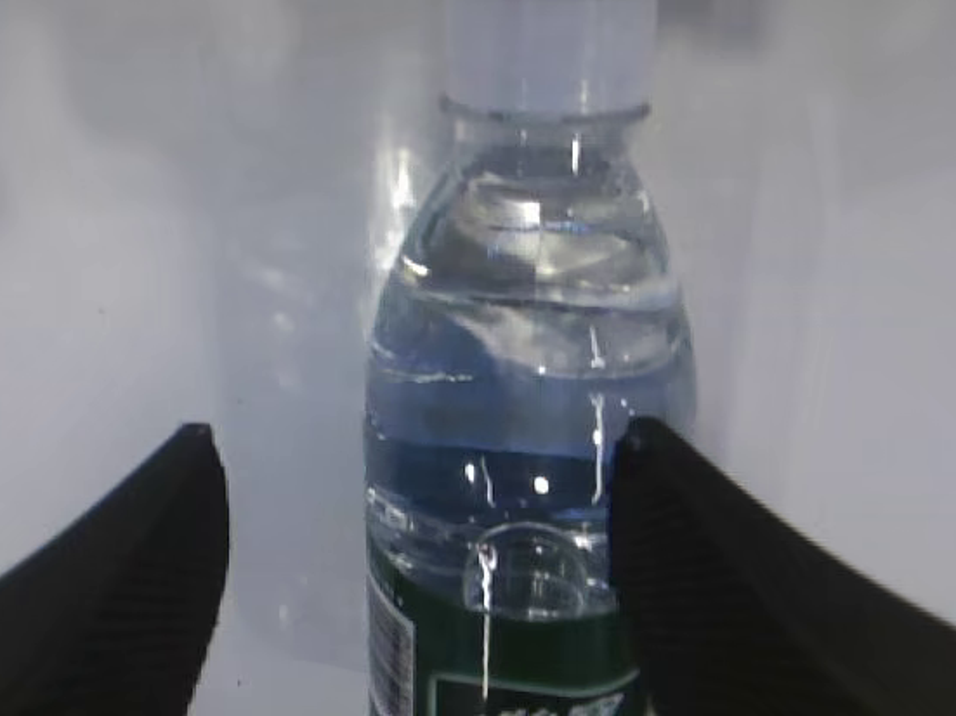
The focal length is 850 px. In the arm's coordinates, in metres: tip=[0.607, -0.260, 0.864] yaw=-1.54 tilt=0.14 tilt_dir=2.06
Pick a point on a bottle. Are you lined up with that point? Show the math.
Bottle: pixel (531, 387)
Going straight down, the gripper lands at: (444, 247)
Offset right in the picture ≈ 0.018 m
Offset up in the picture ≈ -0.006 m
Picture right, in the arm's axes = (cos(yaw), sin(yaw)) = (cos(-1.54), sin(-1.54)) = (0.031, -1.000)
Picture up, in the arm's axes = (-sin(yaw), cos(yaw)) = (1.000, 0.031)
Move = offset right × picture right + offset up × picture up = 0.018 × (0.031, -1.000) + (-0.006) × (1.000, 0.031) = (-0.005, -0.018) m
Target = tip + move = (0.607, -0.260) + (-0.005, -0.018) = (0.602, -0.278) m
Length of the move = √((-0.005)² + (-0.018)²) = 0.019 m
Lined up (within 0.02 m)? 0.019 < 0.02, so yes
